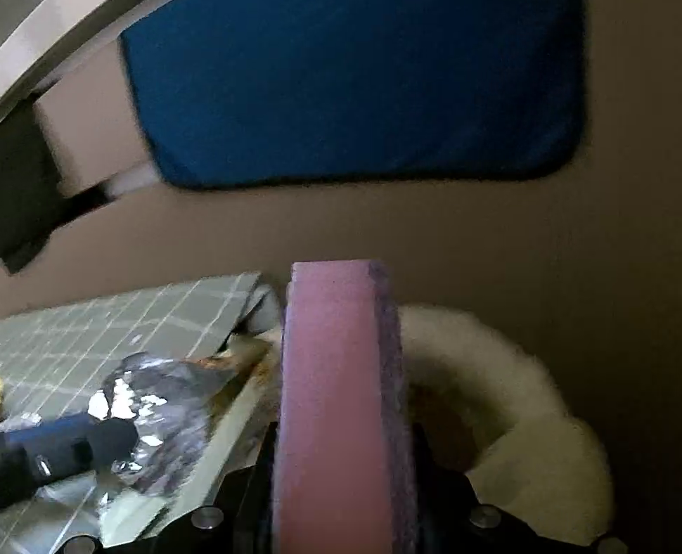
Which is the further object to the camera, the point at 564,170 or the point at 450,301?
the point at 450,301

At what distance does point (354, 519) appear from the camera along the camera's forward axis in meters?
0.077

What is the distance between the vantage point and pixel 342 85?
30.1 cm

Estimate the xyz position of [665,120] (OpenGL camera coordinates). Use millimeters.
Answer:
(215, 112, -216)

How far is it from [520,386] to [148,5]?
41.2 centimetres

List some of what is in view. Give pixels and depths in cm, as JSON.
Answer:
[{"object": "pink sponge", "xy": [337, 436], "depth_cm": 9.2}]

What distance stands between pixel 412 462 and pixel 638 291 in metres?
0.314

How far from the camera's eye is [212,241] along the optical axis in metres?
0.424

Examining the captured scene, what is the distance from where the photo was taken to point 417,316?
0.246 m

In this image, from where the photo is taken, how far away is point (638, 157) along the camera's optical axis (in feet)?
0.824

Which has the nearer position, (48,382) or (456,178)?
(456,178)

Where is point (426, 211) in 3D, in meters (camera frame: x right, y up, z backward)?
(0.070, 0.054, -0.348)

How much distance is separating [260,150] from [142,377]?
22.0cm

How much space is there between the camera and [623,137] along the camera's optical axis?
0.828 ft

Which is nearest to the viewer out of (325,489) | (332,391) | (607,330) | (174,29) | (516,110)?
(325,489)

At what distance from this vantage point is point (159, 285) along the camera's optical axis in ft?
1.571

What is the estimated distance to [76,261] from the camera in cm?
50.4

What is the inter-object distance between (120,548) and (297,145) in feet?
1.036
